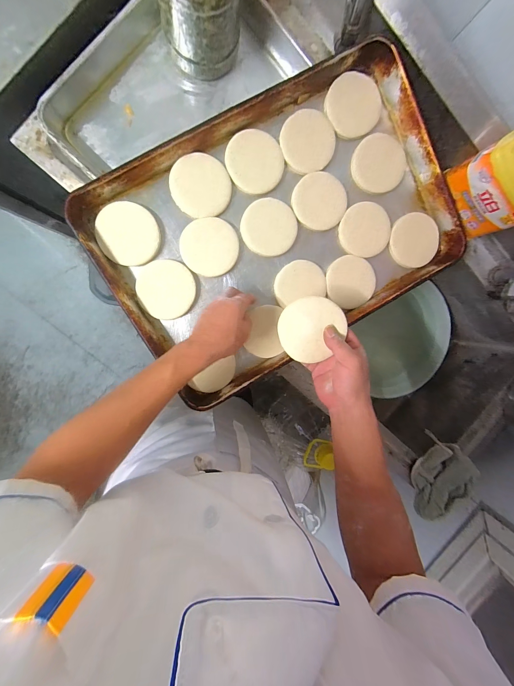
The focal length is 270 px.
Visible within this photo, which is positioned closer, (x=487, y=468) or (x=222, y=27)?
(x=222, y=27)

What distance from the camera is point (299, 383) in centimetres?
60.4

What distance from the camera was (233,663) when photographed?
4.99 inches

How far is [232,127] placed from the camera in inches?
18.13

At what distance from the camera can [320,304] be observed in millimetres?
419

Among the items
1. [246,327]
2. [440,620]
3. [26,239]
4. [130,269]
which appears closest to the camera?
[440,620]

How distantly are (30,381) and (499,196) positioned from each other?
1.71 metres

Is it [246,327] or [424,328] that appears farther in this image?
[424,328]

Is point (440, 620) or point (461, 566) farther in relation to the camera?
point (461, 566)

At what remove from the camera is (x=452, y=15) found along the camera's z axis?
1.535ft

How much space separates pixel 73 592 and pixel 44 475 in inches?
6.45

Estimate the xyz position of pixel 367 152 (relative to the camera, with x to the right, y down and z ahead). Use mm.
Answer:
(206, -355, 512)

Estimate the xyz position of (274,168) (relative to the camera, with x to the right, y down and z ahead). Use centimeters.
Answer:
(3.1, -31.4, 49.2)

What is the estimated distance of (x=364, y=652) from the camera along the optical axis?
0.19 meters

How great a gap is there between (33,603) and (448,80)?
839mm

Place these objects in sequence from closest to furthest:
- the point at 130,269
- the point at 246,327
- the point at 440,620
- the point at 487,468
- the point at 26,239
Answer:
1. the point at 440,620
2. the point at 246,327
3. the point at 130,269
4. the point at 487,468
5. the point at 26,239

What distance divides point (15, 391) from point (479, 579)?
1.78m

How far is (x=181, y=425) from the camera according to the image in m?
0.65

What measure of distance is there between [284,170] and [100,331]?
1140mm

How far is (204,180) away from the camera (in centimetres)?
45.8

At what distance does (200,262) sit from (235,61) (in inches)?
15.44

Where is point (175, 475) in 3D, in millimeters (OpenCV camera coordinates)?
(-106, 171, 354)

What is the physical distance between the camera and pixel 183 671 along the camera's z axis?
0.12 meters
